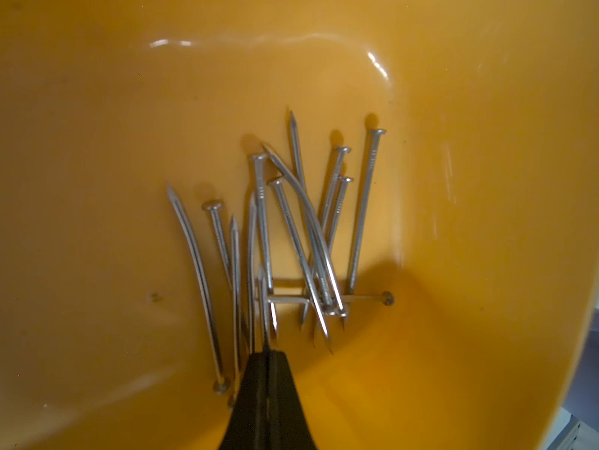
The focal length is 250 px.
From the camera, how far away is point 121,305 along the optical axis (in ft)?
0.234

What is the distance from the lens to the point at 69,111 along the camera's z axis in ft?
0.183

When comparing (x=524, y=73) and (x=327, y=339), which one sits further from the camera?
(x=327, y=339)

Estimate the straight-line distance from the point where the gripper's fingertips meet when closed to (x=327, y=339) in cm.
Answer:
2.9

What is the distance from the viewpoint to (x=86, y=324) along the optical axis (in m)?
0.067

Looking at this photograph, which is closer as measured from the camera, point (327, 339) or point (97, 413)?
point (97, 413)

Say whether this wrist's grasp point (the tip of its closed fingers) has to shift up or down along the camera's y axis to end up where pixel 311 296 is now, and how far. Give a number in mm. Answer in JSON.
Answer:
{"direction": "up", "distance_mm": 21}

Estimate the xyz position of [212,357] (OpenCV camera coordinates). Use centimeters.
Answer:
(-3.3, 4.6, 9.2)

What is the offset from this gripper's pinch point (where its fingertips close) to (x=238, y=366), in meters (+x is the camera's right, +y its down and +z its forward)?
(-0.014, 0.002, 0.001)

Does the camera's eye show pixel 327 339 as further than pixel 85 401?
Yes

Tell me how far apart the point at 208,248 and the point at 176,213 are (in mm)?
15

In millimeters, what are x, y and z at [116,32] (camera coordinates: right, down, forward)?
(-45, -44, 57)

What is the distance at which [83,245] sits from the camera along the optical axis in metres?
0.063

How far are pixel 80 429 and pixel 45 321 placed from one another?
37mm

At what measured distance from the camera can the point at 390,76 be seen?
102 millimetres

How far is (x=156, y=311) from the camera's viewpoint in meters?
0.077

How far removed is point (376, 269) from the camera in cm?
12.5

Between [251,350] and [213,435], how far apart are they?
0.113 ft

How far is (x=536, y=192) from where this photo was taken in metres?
0.085

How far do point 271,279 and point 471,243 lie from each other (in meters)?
0.076

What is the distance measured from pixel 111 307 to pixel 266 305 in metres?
0.052

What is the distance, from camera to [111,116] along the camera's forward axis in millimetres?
60

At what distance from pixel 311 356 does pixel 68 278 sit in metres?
0.096

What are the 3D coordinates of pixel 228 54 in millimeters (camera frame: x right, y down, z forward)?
(-21, -47, 71)

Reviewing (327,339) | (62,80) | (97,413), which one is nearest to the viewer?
(62,80)

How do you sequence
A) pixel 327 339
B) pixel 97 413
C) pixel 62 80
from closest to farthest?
pixel 62 80, pixel 97 413, pixel 327 339

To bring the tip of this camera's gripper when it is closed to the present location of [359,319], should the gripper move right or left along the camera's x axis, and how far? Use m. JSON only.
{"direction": "right", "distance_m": 0.038}
